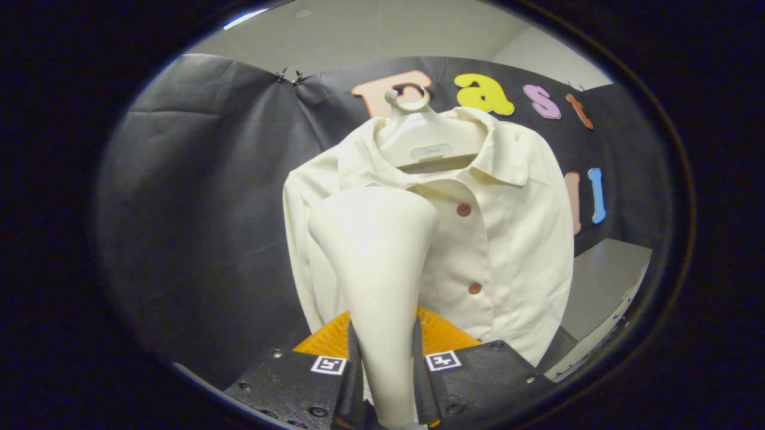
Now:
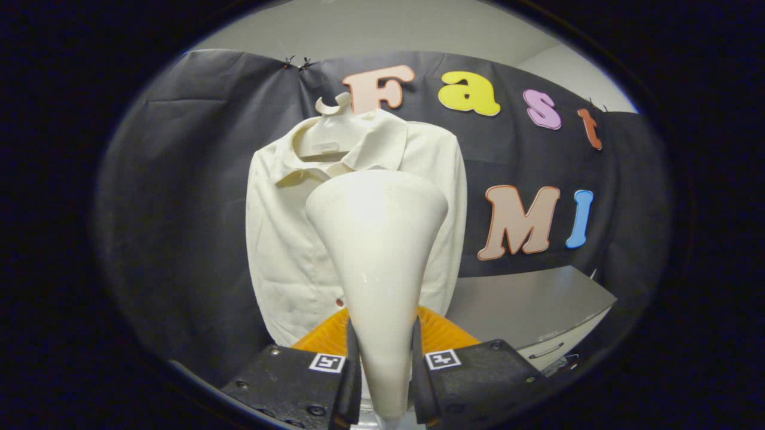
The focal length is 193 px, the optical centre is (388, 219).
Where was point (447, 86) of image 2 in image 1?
[462, 89]
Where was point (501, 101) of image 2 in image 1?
[511, 99]
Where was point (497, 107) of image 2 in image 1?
[511, 106]
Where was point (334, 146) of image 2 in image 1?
[445, 148]
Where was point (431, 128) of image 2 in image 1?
[523, 128]
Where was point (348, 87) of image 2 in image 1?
[360, 98]
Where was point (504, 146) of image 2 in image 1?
hidden
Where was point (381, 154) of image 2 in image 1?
[506, 156]
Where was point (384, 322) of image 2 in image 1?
moved
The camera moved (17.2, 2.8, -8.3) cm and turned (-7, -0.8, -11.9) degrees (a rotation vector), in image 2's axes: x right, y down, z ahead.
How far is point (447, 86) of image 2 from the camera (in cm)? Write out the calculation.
In image 1: (462, 89)
Lens distortion: too large to triangulate
Depth by eye ≈ 52.4 cm
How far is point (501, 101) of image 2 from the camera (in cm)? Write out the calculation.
In image 1: (511, 99)
Lens distortion: too large to triangulate
Depth by eye ≈ 50.0 cm
